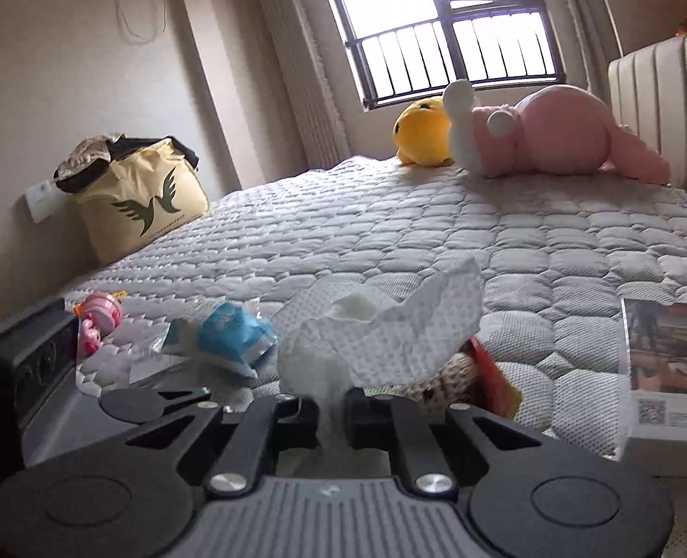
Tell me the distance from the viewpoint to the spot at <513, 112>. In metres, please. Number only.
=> 0.627
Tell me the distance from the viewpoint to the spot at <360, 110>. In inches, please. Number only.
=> 87.5
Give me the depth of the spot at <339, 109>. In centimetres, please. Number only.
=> 227.1
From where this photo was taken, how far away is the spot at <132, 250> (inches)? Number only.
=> 45.5
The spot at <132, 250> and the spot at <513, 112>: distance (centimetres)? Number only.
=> 129.6
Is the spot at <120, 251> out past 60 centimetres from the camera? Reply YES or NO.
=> YES
